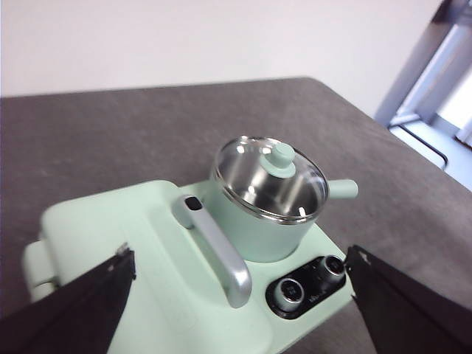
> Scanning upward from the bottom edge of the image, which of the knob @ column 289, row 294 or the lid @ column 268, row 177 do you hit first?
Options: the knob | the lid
the knob
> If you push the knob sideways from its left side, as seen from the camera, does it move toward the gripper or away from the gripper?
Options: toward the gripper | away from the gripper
away from the gripper
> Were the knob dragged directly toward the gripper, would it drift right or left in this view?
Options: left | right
left
